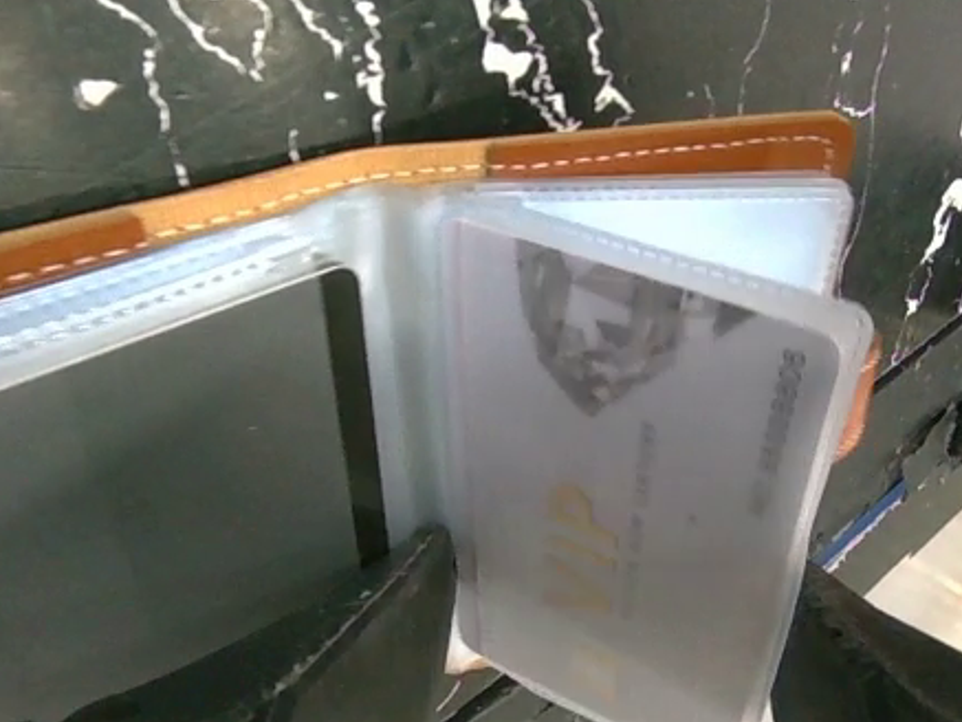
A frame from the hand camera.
1. Estimate how far the card holder located at (175, 436) sits to the left or right of the gripper tips. Measure in centimeters.
Left by 4.7 cm
2. how far sideways is the white printed credit card located at (650, 403) from the tool tip
Measure in centimeters.
Right by 0.7 cm
